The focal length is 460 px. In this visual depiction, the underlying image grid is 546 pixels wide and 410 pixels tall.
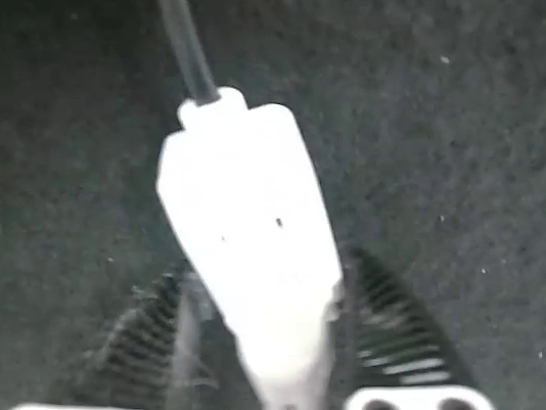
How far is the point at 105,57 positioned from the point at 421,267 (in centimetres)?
9.9

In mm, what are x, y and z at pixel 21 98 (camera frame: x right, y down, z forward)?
(-53, -23, 99)

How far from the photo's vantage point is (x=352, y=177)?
11.8 centimetres

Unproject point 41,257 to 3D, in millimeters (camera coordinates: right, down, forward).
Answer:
(-57, 13, 115)

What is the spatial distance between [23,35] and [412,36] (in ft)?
0.271

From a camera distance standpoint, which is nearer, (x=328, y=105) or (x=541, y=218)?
(x=328, y=105)

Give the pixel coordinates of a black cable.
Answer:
[180,35]

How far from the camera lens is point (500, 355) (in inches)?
6.09

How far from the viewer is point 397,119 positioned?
11.3 centimetres

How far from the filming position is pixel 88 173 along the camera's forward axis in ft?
0.353

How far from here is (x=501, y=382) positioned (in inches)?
6.33

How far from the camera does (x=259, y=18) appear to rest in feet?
0.323

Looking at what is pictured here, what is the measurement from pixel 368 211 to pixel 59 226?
0.255 ft

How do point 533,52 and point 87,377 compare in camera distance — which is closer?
point 87,377

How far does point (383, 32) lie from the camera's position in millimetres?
103

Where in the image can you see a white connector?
(243,209)

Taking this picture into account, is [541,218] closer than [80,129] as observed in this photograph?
No

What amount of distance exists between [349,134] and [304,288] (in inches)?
1.53

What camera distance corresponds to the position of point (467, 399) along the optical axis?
7.9 cm
